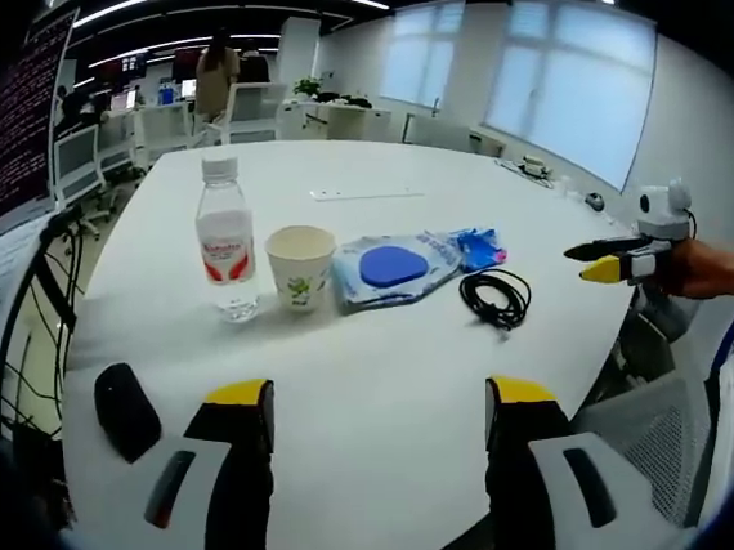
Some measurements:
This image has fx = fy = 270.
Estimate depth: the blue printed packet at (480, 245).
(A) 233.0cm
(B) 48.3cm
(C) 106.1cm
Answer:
B
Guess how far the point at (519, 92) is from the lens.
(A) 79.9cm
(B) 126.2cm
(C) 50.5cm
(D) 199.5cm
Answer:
D
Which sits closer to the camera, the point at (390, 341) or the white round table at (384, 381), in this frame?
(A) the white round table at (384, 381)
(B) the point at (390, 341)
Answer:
A
